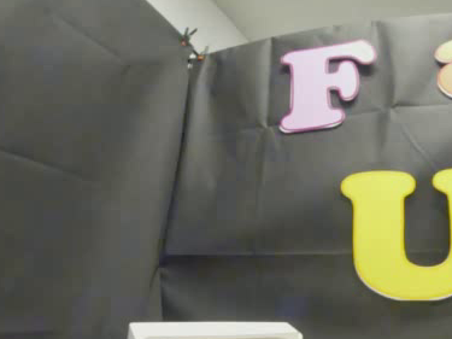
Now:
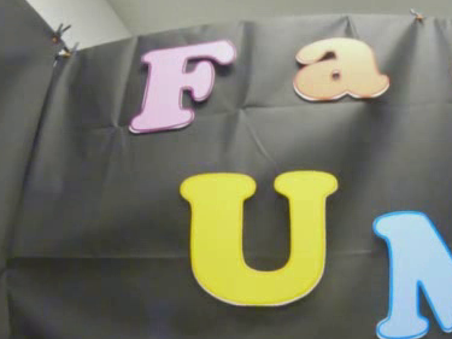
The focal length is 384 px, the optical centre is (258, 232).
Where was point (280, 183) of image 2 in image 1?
[438, 181]
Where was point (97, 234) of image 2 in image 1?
[256, 231]
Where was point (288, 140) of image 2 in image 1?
[440, 138]
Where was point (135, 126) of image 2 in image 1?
[286, 125]
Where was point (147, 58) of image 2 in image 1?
[286, 59]
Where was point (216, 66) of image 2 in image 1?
[358, 67]
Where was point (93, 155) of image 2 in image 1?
[244, 154]
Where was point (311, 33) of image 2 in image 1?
[443, 31]
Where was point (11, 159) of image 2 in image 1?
[159, 160]
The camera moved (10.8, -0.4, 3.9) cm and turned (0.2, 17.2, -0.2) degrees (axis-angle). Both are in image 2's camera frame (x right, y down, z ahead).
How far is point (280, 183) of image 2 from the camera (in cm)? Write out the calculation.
In image 1: (438, 181)
Lens distortion: too large to triangulate
Estimated depth ≈ 86.2 cm
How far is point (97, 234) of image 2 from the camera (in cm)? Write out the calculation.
In image 1: (256, 231)
Lens distortion: too large to triangulate
Estimated depth ≈ 90.7 cm
